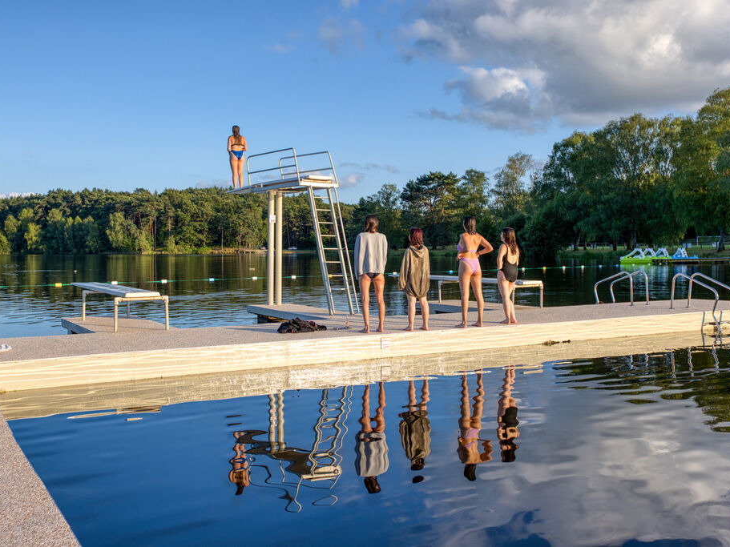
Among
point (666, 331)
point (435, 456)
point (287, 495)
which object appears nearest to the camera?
point (287, 495)

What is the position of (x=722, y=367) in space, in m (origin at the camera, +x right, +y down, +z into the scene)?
(5.81, 1.52, 10.61)

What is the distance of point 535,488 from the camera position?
547 cm

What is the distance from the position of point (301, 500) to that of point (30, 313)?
19.2 metres

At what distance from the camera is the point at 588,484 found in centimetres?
558

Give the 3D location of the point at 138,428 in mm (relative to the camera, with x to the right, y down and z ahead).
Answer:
(-2539, 1740, 7199)

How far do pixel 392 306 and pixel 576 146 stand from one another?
58361 mm

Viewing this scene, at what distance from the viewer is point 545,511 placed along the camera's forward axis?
5042 millimetres

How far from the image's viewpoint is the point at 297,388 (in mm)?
9384

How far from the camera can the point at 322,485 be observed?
5.49m

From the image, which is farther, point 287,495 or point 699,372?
point 699,372

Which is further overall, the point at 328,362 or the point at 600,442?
the point at 328,362

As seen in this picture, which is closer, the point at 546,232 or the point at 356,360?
the point at 356,360

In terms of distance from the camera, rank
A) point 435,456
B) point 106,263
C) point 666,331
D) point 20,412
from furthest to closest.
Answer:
point 106,263, point 666,331, point 20,412, point 435,456

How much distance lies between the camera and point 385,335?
1103 centimetres

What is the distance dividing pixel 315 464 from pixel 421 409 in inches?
91.4

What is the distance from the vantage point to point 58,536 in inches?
140

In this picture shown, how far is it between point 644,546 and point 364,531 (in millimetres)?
1934

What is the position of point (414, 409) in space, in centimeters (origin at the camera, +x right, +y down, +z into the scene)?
(62, 169, 804)

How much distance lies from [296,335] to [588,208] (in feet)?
197

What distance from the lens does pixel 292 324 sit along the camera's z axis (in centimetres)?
1158

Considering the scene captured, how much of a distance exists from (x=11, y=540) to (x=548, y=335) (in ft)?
35.1

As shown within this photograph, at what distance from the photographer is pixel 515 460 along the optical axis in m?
6.13
